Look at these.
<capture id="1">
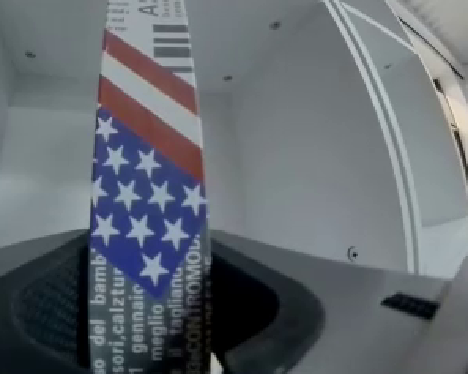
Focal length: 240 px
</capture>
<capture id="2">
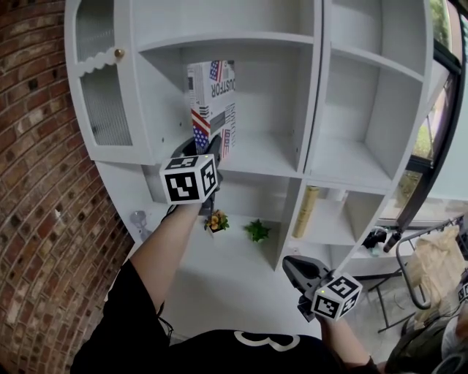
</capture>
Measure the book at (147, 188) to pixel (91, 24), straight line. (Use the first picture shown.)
Approximately 24.9 cm
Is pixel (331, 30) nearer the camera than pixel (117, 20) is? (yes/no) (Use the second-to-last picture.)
No
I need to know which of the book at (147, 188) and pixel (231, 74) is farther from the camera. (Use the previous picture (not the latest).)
Pixel (231, 74)
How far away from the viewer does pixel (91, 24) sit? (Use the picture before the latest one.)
Approximately 19.1 cm
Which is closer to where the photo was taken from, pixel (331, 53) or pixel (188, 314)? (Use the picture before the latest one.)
Pixel (188, 314)
